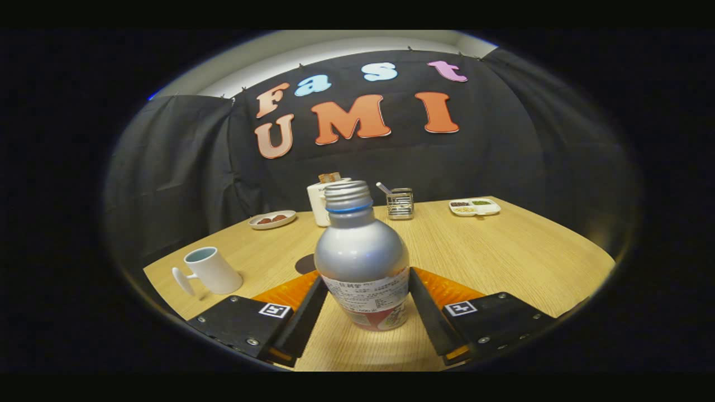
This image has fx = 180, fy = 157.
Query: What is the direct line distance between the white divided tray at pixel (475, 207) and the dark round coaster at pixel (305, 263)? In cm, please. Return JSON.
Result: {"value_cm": 53.4}
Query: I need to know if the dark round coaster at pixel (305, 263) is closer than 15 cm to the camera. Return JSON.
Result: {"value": false}
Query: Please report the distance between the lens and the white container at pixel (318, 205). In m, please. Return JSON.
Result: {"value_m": 0.584}
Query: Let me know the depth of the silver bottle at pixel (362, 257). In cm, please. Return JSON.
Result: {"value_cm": 11.0}
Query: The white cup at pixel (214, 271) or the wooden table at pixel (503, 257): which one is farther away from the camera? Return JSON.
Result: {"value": "wooden table"}
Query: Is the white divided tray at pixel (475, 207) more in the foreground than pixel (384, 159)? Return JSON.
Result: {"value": true}
